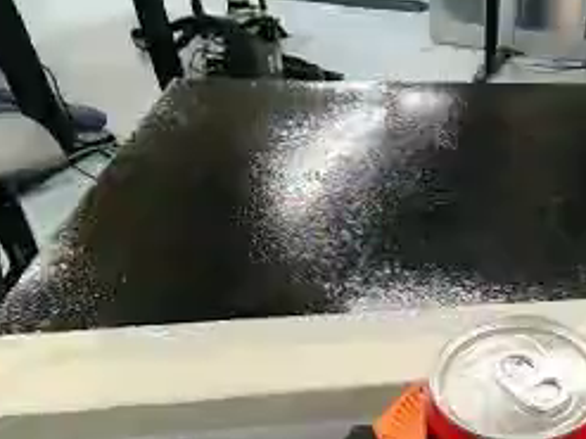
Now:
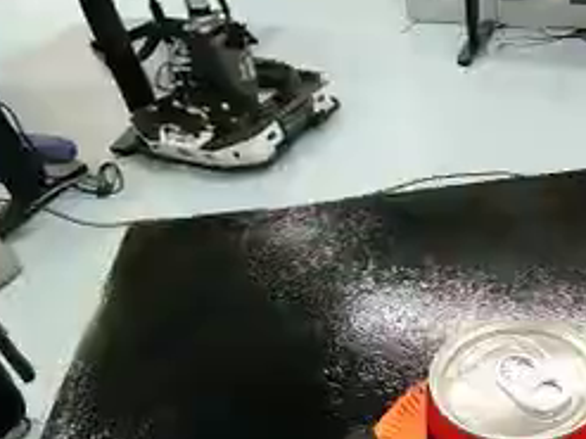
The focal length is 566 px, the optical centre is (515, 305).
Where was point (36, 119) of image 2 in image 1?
[73, 91]
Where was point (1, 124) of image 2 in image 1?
[41, 85]
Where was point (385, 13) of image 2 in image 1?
[411, 33]
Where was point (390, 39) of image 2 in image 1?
[413, 56]
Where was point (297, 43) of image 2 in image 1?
[326, 50]
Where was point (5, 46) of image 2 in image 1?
[52, 26]
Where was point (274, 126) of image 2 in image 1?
hidden
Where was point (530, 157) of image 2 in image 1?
hidden
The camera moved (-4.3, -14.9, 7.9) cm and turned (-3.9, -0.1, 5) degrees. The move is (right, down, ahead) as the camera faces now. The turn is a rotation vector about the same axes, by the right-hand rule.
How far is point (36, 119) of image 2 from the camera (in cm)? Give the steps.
Match in image 1: (73, 91)
Lens distortion: too large to triangulate
Estimated depth ≈ 228.4 cm
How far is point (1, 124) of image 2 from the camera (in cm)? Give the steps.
Match in image 1: (41, 85)
Lens distortion: too large to triangulate
Estimated depth ≈ 161.4 cm
